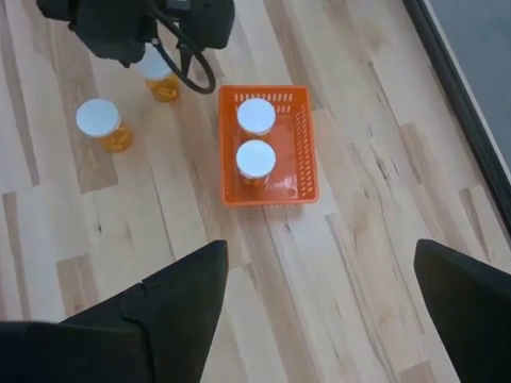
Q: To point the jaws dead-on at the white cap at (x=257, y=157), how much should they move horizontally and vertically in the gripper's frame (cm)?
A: The sideways and vertical offset from the gripper's axis to the white cap at (x=257, y=157) is 4.9 centimeters to the left and 4.6 centimeters down.
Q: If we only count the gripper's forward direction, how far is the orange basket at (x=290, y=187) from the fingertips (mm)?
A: Roughly 340 millimeters.
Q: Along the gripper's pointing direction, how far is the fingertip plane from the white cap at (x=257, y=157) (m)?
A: 0.290 meters more.
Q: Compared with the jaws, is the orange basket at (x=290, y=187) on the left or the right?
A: Left.
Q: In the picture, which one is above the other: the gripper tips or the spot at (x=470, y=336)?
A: In the picture, the gripper tips are above the spot at (x=470, y=336).
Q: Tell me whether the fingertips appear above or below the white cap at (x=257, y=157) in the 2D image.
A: In the 2D image, the fingertips are below the white cap at (x=257, y=157).
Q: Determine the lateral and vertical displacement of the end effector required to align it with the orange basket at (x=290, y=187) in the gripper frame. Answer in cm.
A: It's 1.1 centimeters to the left and 10.0 centimeters down in the gripper's frame.
